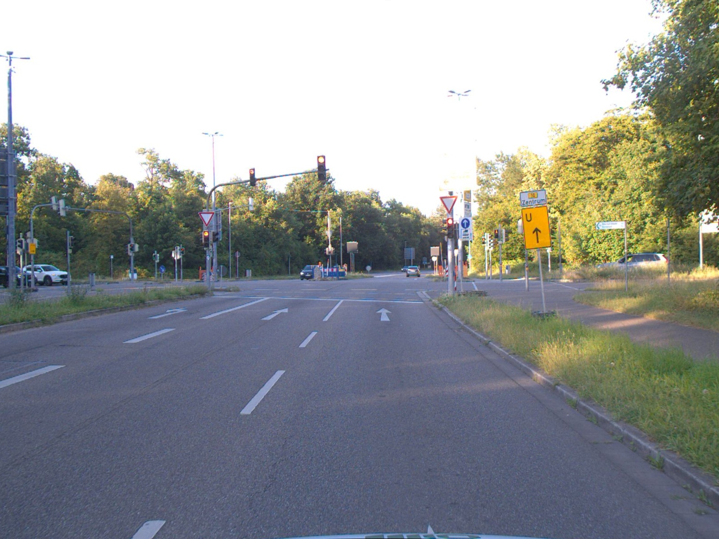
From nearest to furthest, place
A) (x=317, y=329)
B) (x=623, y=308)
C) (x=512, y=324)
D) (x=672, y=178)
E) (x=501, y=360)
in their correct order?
(x=501, y=360), (x=512, y=324), (x=317, y=329), (x=672, y=178), (x=623, y=308)

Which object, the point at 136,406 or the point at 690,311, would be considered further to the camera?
the point at 690,311

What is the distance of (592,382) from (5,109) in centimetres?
4718

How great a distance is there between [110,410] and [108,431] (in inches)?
41.7

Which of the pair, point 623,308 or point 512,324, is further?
point 623,308

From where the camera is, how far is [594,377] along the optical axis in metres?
8.46

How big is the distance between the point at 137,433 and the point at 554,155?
7382cm

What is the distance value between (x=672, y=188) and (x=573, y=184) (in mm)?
61960

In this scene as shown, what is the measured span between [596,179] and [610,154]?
115 inches

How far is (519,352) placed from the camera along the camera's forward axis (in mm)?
11724

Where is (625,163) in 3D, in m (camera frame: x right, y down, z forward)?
(24.40, -9.30, 65.74)

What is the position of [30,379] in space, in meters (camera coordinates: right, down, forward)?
(-4.29, 1.37, 9.64)

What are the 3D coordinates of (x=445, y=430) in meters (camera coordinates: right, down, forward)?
(0.78, 1.40, 6.61)

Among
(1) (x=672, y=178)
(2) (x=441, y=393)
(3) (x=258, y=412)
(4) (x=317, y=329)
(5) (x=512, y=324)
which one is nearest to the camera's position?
(3) (x=258, y=412)

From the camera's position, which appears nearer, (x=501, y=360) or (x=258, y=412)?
(x=258, y=412)

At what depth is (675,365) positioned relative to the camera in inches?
331

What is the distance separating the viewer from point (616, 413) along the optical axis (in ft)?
22.8

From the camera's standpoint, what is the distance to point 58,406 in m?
7.79

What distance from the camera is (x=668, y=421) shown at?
20.0ft

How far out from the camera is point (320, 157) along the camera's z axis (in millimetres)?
34369

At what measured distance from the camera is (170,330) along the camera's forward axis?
16341 millimetres

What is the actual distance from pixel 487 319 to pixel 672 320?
4.09 metres

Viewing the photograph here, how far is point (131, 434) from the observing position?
648cm
